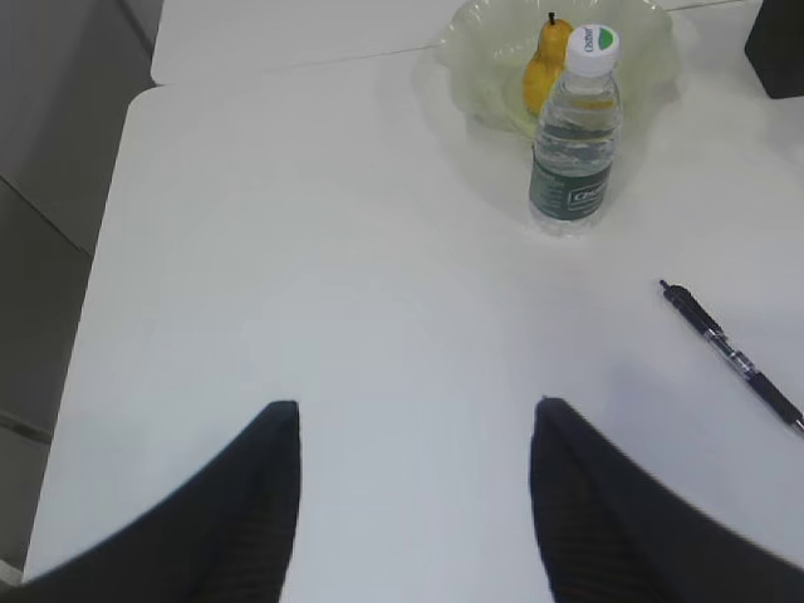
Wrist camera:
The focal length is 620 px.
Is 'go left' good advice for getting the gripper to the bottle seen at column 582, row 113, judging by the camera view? no
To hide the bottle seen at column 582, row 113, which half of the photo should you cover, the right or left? right
